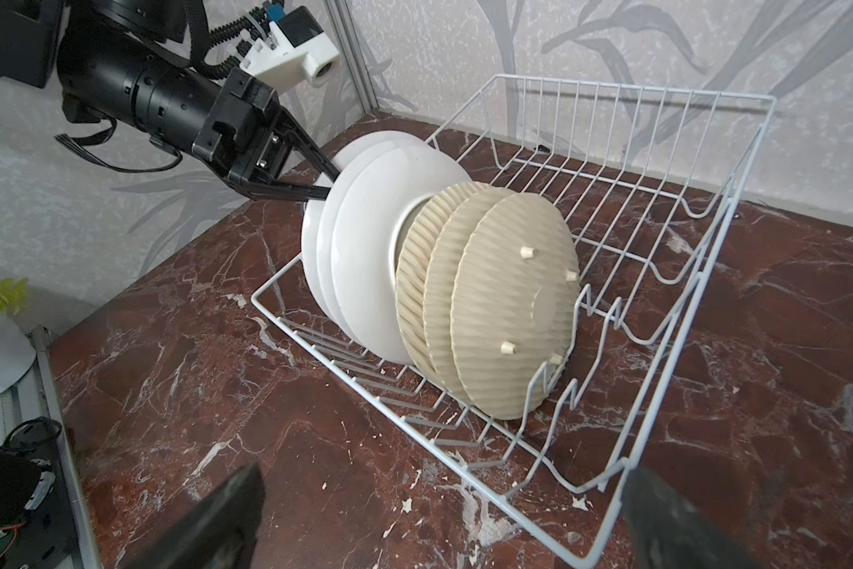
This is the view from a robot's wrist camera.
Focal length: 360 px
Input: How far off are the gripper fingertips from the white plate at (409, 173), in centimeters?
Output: 27.9 cm
